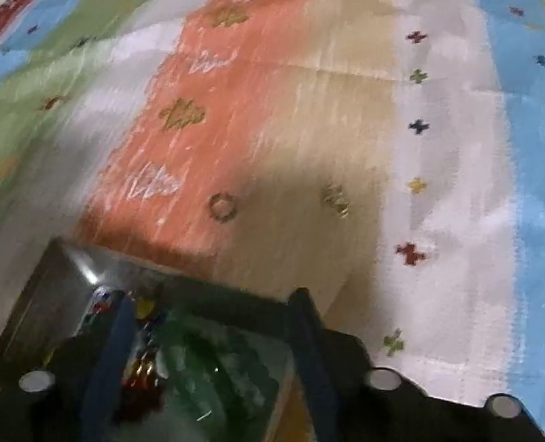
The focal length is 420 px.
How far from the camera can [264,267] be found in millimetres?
265

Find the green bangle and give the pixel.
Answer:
(218, 369)

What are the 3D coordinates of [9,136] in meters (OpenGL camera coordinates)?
(-0.247, 0.079, -0.334)

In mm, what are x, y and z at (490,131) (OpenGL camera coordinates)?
(181, 70, -304)

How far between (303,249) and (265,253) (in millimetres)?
25

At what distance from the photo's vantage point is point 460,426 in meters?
0.073

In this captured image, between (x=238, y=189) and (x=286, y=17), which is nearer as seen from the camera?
(x=238, y=189)

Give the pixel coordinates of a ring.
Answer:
(221, 206)

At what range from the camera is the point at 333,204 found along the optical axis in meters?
0.285

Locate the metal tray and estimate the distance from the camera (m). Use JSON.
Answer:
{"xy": [45, 301], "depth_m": 0.207}

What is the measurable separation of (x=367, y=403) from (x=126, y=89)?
35.2cm

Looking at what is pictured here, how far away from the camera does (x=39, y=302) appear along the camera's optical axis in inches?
7.95

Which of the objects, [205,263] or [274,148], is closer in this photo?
[205,263]

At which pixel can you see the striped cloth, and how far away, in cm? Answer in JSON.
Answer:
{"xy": [523, 165], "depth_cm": 28.8}

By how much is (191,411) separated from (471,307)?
18.0cm

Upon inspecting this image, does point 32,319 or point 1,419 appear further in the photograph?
point 32,319

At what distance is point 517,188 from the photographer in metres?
0.279

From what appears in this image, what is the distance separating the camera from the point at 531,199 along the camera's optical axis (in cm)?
27.4

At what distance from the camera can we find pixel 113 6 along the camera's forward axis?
1.431 ft

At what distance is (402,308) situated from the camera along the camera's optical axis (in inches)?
9.52

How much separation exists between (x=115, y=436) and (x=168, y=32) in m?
0.365
